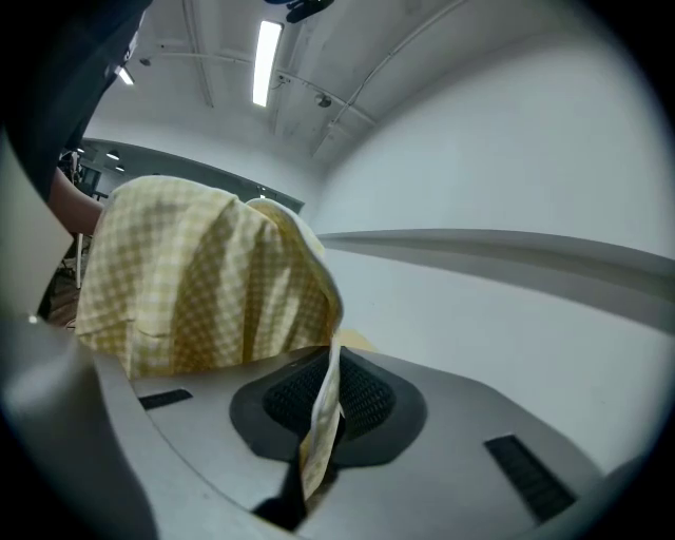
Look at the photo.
By my estimate, the spot at (481, 326) is 50 cm from the camera.
The camera depth at the spot at (396, 217) is 96 cm.
The direct distance between the spot at (380, 301) and the spot at (387, 308) works out to 9 cm.
The estimated depth of the spot at (380, 301) from the camera is 109 cm.
